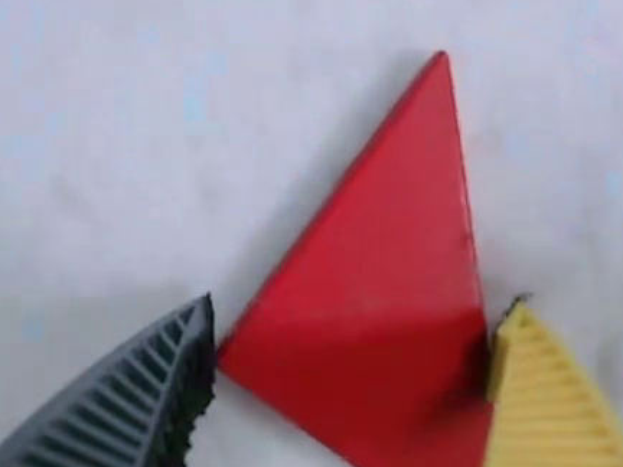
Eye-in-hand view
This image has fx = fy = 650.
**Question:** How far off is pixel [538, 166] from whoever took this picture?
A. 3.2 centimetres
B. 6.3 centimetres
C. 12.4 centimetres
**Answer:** C

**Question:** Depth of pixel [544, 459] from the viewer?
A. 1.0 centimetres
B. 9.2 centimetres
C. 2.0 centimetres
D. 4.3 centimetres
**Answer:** B

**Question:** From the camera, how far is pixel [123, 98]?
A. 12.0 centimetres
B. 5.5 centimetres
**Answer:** A

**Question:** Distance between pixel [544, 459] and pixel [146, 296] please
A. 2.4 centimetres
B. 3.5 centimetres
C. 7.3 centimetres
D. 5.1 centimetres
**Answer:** C

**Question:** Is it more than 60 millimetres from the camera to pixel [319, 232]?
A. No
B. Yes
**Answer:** B

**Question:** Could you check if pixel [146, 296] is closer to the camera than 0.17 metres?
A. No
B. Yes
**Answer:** B

